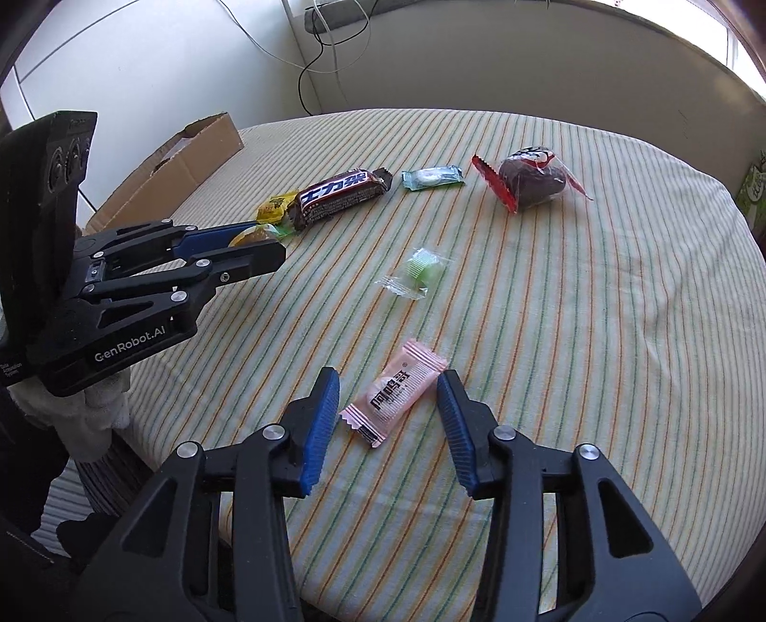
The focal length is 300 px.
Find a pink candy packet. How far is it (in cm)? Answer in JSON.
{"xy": [416, 368], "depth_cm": 12.9}
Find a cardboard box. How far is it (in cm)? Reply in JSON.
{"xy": [176, 169], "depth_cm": 27.5}
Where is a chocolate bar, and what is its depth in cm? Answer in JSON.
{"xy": [339, 193], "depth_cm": 19.5}
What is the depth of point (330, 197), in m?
0.194
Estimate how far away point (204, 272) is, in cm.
11.5
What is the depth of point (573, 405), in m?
0.105
